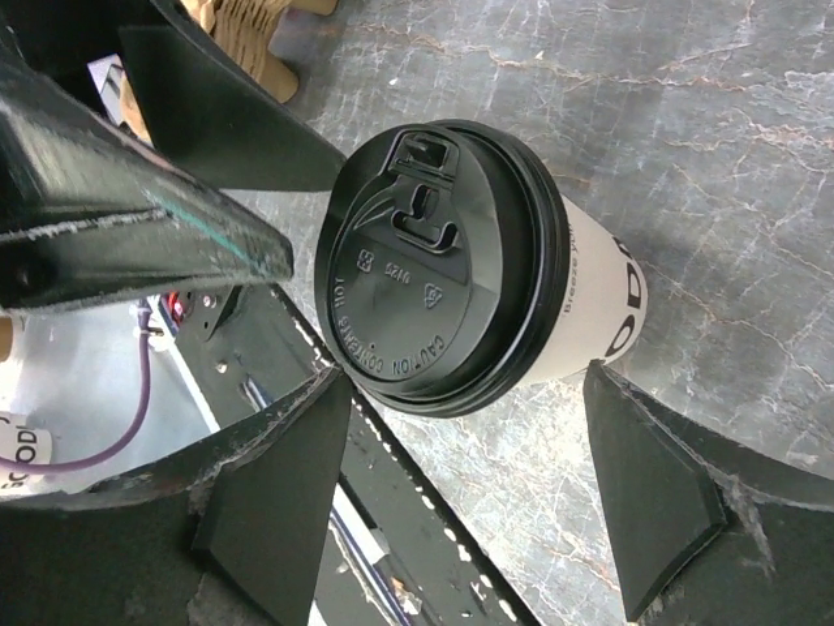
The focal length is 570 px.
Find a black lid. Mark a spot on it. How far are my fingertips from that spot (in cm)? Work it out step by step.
Where the fingertips would meet: at (465, 378), depth ~ 15.0 cm
Black lid: at (445, 235), depth ~ 15.0 cm
Forward = object depth - fingertip depth = 15.0 - 15.0 = 0.0 cm
Right of the fingertips ~ -0.5 cm
Down from the fingertips ~ -3.8 cm
Total distance = sqrt(forward**2 + right**2 + down**2) = sqrt(0.0**2 + (-0.5)**2 + (-3.8)**2) = 3.8 cm
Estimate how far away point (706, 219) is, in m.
0.228
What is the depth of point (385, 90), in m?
0.353
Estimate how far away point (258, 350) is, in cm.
40.6
